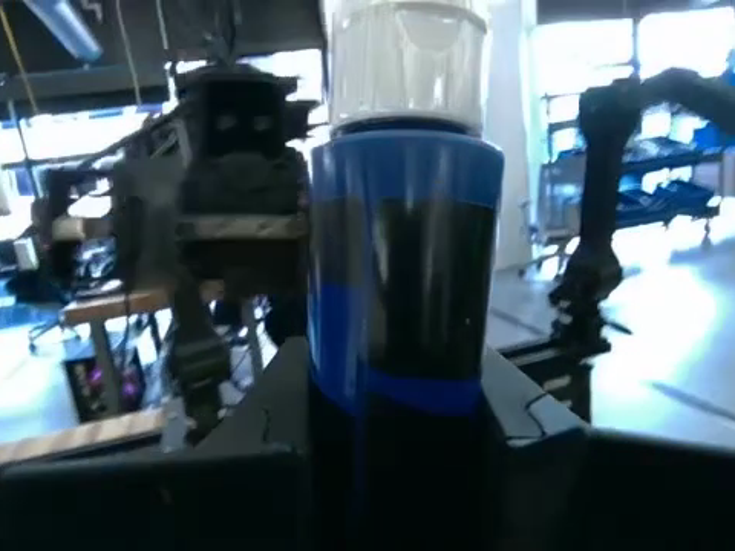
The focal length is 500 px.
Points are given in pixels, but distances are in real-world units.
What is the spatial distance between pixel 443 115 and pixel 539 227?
4418 mm

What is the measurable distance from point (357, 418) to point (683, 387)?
2.70 meters

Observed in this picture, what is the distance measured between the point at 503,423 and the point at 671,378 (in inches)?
109.57

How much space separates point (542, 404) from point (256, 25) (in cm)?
504.9

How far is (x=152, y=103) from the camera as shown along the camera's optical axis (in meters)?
4.16

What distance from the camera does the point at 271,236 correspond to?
237 millimetres

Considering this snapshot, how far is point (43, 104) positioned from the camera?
393.8 centimetres

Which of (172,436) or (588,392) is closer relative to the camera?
(172,436)

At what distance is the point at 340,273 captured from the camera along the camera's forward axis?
74 mm

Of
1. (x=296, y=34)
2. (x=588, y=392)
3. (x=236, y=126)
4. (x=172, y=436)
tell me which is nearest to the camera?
(x=236, y=126)

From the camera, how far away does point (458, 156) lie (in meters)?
0.07

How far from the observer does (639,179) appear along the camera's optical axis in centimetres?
480.6

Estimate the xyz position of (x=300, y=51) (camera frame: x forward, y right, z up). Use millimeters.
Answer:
(4571, -626, 2083)

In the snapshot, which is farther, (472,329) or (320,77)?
(320,77)

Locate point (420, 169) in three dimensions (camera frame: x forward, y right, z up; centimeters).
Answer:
(6.9, 0.7, 1.5)

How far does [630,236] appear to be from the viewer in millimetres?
5388

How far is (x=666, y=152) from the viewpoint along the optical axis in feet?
15.60

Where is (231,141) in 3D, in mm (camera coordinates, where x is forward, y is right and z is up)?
(247, -69, 68)

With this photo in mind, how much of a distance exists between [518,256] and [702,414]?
7.781 ft

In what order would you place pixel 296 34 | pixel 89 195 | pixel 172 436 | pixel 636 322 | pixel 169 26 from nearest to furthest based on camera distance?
pixel 89 195 < pixel 172 436 < pixel 636 322 < pixel 169 26 < pixel 296 34

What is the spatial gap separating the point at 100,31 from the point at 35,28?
0.52 m

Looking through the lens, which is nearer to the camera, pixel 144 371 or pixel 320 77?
pixel 144 371

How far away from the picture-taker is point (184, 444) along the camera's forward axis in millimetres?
638
